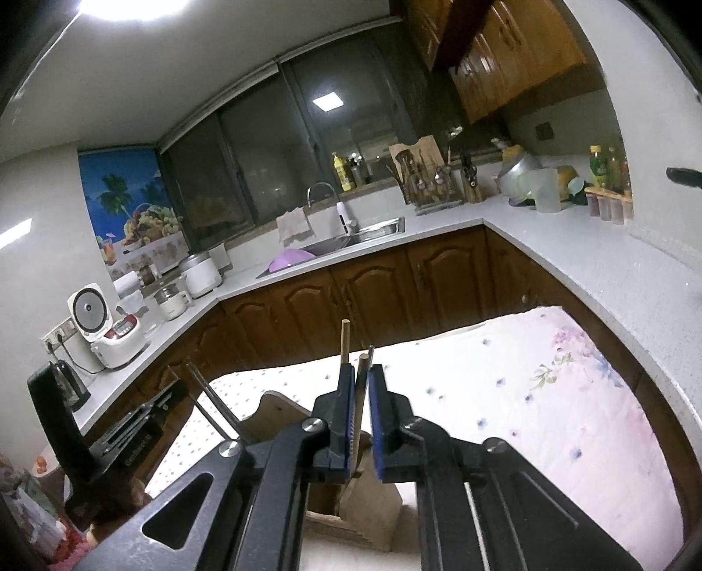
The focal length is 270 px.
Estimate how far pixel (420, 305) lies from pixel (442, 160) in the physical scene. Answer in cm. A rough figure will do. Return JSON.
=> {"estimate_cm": 82}
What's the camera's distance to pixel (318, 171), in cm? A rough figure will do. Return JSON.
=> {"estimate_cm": 169}
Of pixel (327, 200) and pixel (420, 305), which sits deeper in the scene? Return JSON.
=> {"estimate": "pixel (327, 200)"}
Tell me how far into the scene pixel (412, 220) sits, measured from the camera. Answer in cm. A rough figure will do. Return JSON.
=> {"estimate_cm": 136}
